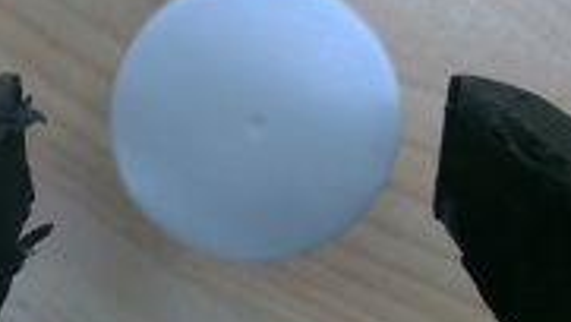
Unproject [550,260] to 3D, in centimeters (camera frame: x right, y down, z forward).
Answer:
(2.8, 1.0, 8.1)

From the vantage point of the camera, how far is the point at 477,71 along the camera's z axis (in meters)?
0.152

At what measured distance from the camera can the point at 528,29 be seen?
0.151 metres

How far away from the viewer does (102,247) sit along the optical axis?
150 mm

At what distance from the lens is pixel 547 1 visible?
0.150m

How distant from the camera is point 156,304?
155 mm

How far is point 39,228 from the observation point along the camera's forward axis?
5.75 inches

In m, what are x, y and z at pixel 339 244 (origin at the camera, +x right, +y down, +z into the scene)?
(0.011, 0.018, 0.157)

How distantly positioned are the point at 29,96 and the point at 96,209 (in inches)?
1.12

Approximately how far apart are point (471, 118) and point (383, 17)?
0.056 meters

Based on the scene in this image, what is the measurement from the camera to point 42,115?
140 millimetres

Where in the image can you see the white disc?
(257, 118)

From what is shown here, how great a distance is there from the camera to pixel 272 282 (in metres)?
0.157
